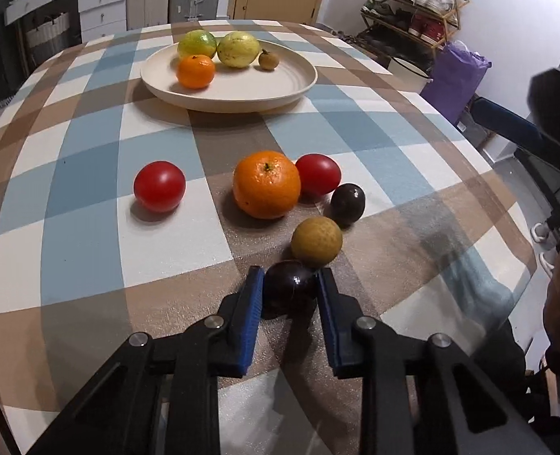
Compare the depth of the dark purple fruit at <289, 287> and the cream plate at <256, 90>; which is closer to the camera?
Answer:
the dark purple fruit
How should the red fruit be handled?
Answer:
Grip gently to avoid bruising
Determine whether the tan round fruit at <317, 242> is positioned at a distance of less than 8.6 centimetres from the camera. Return a boolean.
Answer:
false
I'd like the distance from the camera to the purple bag at <457, 76>. I need it in centimetres. Don't use digits.
Answer:
ninety-three centimetres
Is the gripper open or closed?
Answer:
Partly closed, around a dark fruit
From the camera, how far is the small brown fruit at <267, 59>, in centimetres? Don't use digits.
Answer:
twenty-six centimetres
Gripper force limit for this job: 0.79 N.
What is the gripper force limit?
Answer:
0.79 N
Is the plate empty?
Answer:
No
